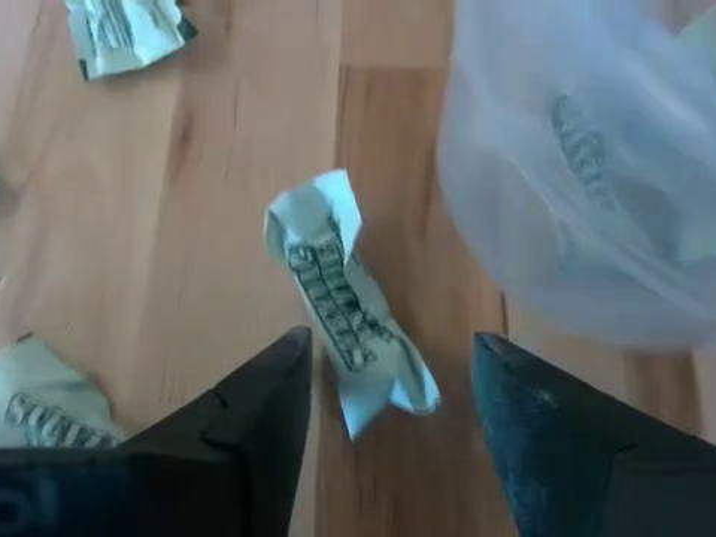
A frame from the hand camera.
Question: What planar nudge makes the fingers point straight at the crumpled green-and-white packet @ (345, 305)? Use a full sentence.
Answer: The lateral and vertical move bringing the gripper in line with the crumpled green-and-white packet @ (345, 305) is 1.2 cm left and 1.1 cm up.

